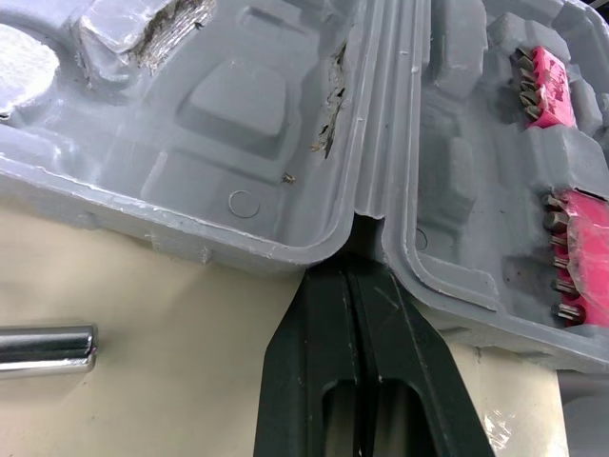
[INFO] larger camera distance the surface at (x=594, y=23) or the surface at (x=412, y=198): The surface at (x=594, y=23)
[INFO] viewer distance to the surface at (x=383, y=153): 9.6 cm
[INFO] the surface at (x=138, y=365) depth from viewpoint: 8.2 cm
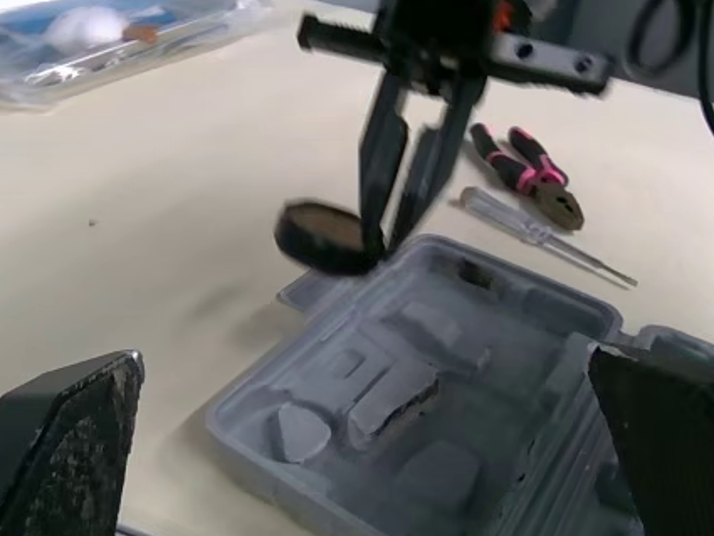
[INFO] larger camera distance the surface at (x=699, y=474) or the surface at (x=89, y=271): The surface at (x=89, y=271)
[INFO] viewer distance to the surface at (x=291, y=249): 24.8 cm
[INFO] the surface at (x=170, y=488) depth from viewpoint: 23.5 cm
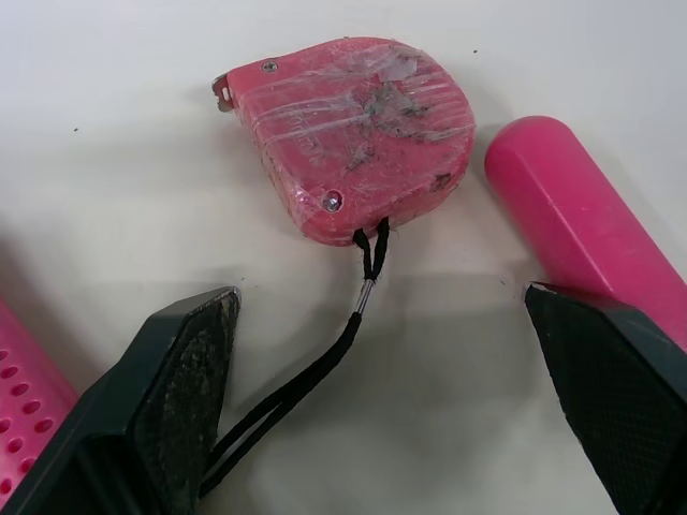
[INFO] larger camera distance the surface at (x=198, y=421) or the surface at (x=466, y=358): The surface at (x=466, y=358)
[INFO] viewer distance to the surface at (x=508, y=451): 9.2 cm
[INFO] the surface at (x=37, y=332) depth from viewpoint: 9.8 cm
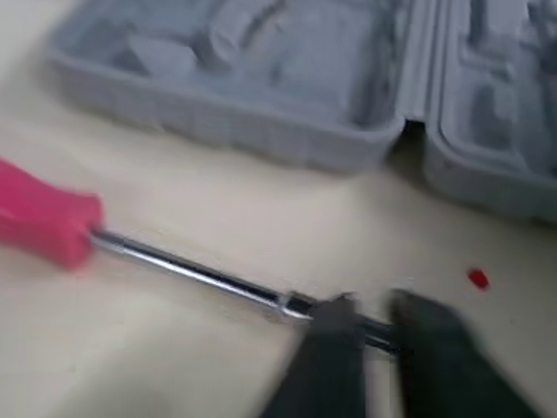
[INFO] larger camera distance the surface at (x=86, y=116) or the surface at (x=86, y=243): The surface at (x=86, y=116)
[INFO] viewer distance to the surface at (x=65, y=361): 14.7 cm
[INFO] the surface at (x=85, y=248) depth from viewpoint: 17.0 cm
